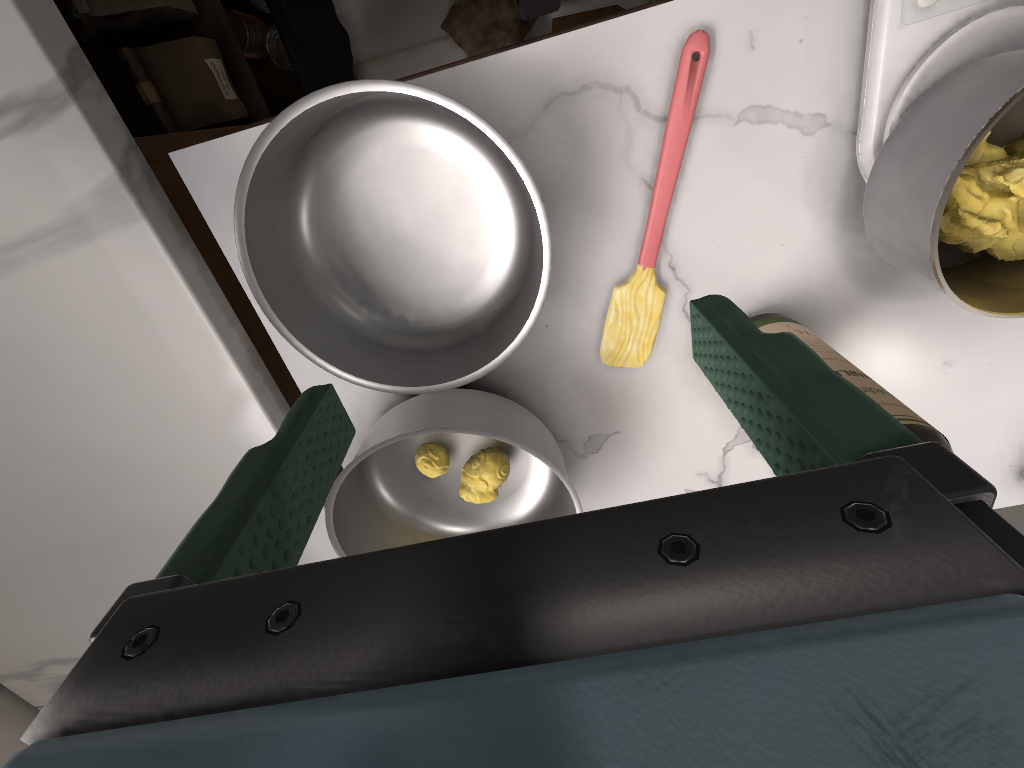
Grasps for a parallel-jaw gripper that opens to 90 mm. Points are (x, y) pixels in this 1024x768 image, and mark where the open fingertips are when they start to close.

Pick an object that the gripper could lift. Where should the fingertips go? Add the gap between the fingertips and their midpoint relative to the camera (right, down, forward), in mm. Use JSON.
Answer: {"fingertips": [[452, 467], [517, 469]], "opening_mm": 72, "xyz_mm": [-29, 94, 539]}

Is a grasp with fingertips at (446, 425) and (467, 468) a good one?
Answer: No

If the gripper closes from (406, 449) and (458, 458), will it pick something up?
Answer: Yes

